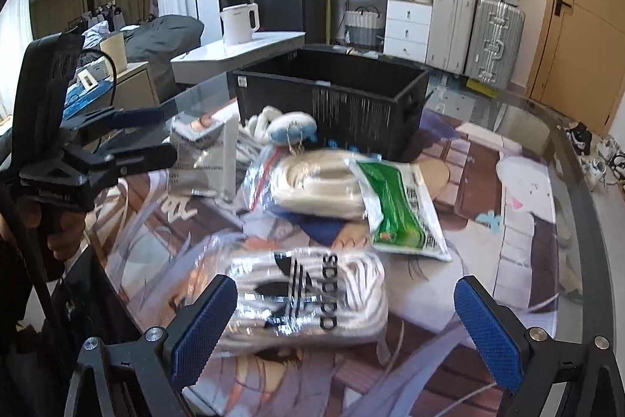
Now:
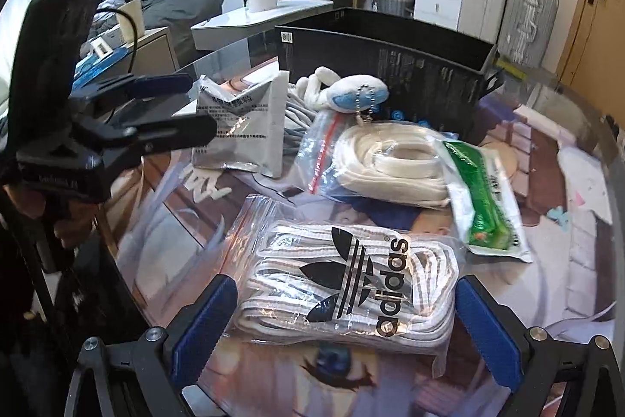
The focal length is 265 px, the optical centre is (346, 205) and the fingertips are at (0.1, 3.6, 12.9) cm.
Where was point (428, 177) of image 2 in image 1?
[348, 194]
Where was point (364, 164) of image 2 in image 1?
[294, 186]
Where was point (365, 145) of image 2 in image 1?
[296, 171]
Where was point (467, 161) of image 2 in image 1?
[375, 176]
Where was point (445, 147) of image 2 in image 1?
[359, 166]
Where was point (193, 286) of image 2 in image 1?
[167, 288]
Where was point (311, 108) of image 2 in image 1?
[259, 143]
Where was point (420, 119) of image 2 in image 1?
[350, 145]
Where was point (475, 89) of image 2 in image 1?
[391, 115]
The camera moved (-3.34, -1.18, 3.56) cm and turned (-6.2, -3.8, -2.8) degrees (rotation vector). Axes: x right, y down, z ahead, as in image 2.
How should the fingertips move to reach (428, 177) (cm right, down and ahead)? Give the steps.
In image 1: (348, 194)
Lens distortion: small
With the camera's turn undone = (348, 194) rotated by (6.2, 3.8, 2.8) degrees = (367, 166)
Shift in x = 367 − 428 = -61 px
Pixels from centre = 367 − 346 = 21 px
Depth = (focal length × move right − pixels from centre × move ahead) / shift = (265 × (-3.34) − 21 × 3.56) / (-61) = (-885.1 − 74.76) / (-61) = -959.86 / (-61) = 15.7 cm
Right of the camera = (x − centre x) × depth / focal length = (428 − 346) × 15.7 / 265 = 4.9 cm
Down from the camera = (y − centre y) × depth / focal length = (177 − 205) × 15.7 / 265 = -1.7 cm
Offset = (right, down, depth) − fingertips = (4.9, -1.7, 15.7) − (0.1, 3.6, 12.9) = (4.8, -5.3, 2.8) cm
Between the fingers? no
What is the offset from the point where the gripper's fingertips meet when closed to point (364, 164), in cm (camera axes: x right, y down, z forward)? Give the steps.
In image 1: (294, 186)
Lens distortion: small
With the camera's turn undone = (294, 186) rotated by (6.2, 3.8, 2.8) degrees = (313, 155)
Shift in x = 313 − 364 = -51 px
Pixels from centre = 313 − 346 = -33 px
Depth = (focal length × move right − pixels from centre × move ahead) / shift = (265 × (-3.34) − (-33) × 3.56) / (-51) = (-885.1 − (-117.48)) / (-51) = -767.62 / (-51) = 15.1 cm
Right of the camera = (x − centre x) × depth / focal length = (364 − 346) × 15.1 / 265 = 1.0 cm
Down from the camera = (y − centre y) × depth / focal length = (164 − 205) × 15.1 / 265 = -2.3 cm
Offset = (right, down, depth) − fingertips = (1.0, -2.3, 15.1) − (0.1, 3.6, 12.9) = (0.9, -5.9, 2.2) cm
Between the fingers? no
